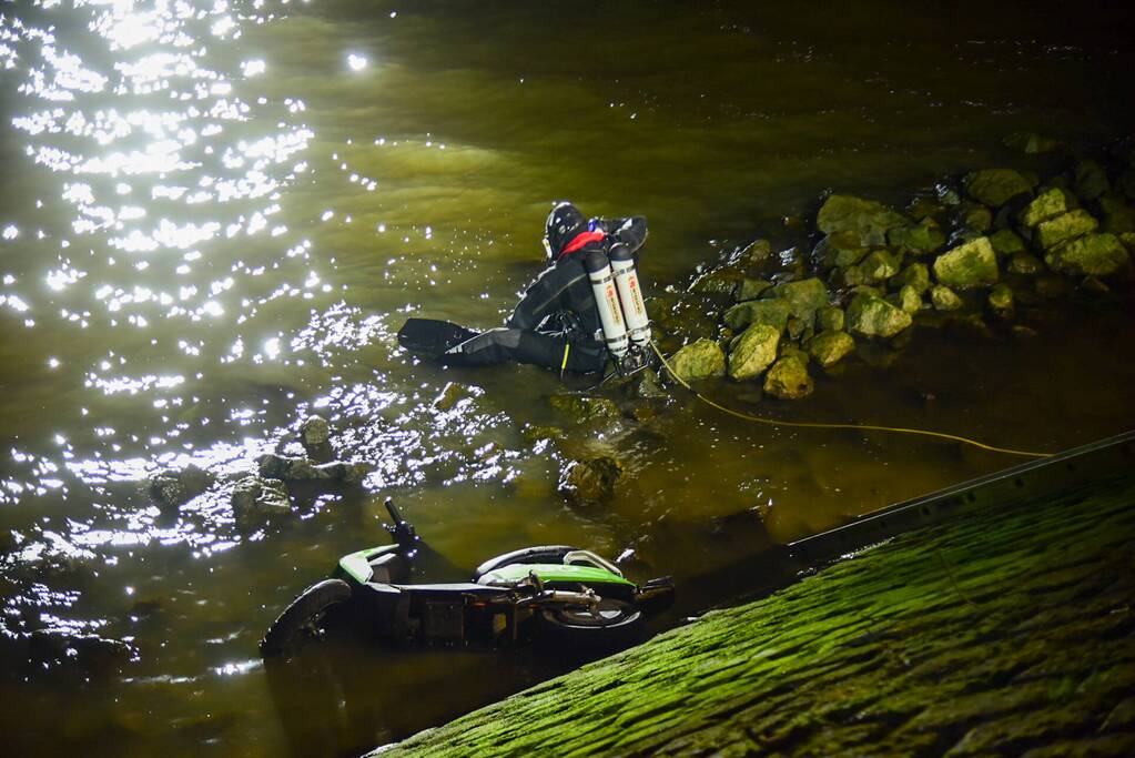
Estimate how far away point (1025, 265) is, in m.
8.789
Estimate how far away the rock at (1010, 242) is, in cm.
891.4
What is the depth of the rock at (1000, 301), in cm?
825.0
